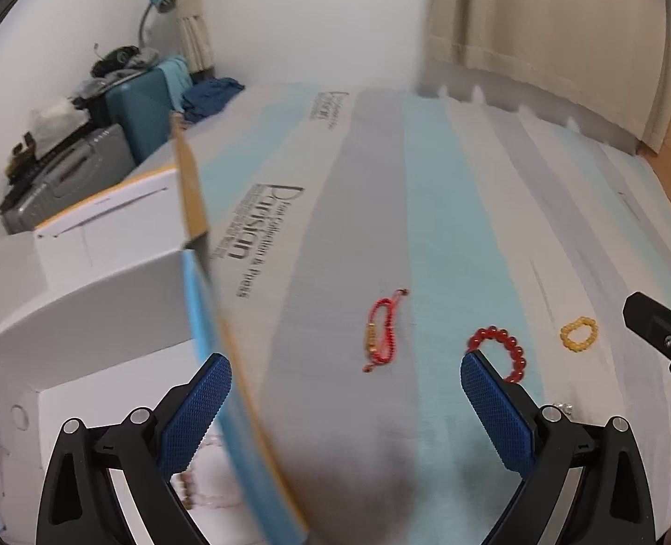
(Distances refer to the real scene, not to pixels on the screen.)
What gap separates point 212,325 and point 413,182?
0.443 metres

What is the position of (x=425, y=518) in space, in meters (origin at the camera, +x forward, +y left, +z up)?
(0.163, -0.073, -0.206)

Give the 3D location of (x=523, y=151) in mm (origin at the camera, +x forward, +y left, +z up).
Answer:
(641, -536, 353)

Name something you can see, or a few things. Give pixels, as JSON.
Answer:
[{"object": "red bead bracelet", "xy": [500, 346]}, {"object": "white box", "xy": [91, 299]}, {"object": "red cord bracelet", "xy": [382, 333]}]

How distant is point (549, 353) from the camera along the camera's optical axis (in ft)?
0.842

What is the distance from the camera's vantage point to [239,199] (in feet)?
1.562

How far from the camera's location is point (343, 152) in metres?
0.596

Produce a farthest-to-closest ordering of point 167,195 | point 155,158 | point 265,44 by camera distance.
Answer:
point 265,44 → point 155,158 → point 167,195

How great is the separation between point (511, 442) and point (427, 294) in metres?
0.272

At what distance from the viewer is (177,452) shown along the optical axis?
0.061 meters

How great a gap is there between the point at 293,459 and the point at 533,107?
1.342m

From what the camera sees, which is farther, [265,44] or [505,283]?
[265,44]

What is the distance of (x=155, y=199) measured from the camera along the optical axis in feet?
1.234

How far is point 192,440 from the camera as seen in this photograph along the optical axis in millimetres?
71

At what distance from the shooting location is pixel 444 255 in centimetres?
37.1

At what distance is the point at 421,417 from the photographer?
0.745 ft

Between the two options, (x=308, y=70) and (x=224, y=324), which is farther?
(x=308, y=70)

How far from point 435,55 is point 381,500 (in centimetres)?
104.4
